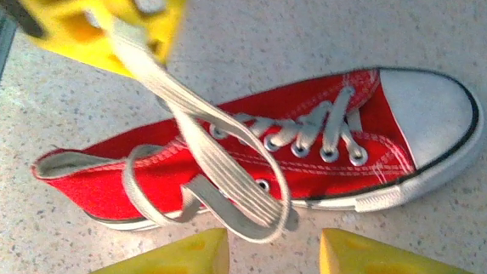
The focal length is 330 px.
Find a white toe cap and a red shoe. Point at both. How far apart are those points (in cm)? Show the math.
White toe cap: at (433, 107), depth ≈ 17.8 cm
Red shoe: at (361, 139), depth ≈ 18.1 cm
Difference in the image plane ≈ 4.2 cm
Depth difference = 18.1 − 17.8 = 0.3 cm
Distance = √(difference in the image plane² + depth difference²) = √(4.2² + 0.3²) = 4.2 cm
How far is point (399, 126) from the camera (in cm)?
17.8
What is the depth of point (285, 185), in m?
0.131
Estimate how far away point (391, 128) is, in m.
0.179
